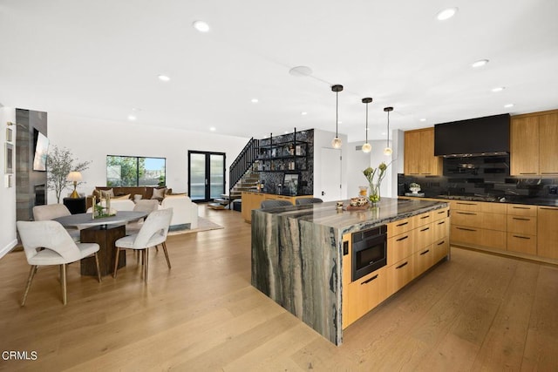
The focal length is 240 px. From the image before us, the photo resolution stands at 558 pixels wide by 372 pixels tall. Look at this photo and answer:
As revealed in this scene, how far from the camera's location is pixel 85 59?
2.83 meters

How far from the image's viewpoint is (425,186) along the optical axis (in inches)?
233

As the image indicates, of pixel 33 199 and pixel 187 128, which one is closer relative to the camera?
pixel 33 199

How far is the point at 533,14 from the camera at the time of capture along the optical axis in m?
1.91

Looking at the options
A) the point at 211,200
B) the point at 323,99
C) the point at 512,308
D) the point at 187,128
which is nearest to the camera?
the point at 512,308

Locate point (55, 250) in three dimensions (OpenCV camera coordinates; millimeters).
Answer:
(-2313, 667, 2518)

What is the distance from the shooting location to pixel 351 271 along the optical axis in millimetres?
2074

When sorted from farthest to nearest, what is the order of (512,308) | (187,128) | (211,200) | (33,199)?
(211,200) → (187,128) → (33,199) → (512,308)

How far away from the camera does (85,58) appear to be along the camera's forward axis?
9.20ft

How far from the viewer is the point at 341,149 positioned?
24.0 feet

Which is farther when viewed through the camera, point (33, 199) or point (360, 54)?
point (33, 199)

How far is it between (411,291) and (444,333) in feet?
2.56

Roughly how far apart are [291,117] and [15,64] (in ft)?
13.9

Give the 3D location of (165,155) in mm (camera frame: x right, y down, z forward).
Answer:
(-4736, -1270, 10133)

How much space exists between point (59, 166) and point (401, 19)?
892 centimetres

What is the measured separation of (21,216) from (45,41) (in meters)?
4.05

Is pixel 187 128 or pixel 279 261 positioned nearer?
pixel 279 261

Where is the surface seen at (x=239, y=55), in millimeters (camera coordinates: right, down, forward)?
(-431, -1422, 2646)

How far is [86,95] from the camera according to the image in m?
4.09

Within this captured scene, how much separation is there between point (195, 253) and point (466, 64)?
15.0 ft

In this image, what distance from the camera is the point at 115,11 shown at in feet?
6.55

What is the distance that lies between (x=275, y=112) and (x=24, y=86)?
3977mm

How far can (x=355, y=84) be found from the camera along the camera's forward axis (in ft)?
11.2
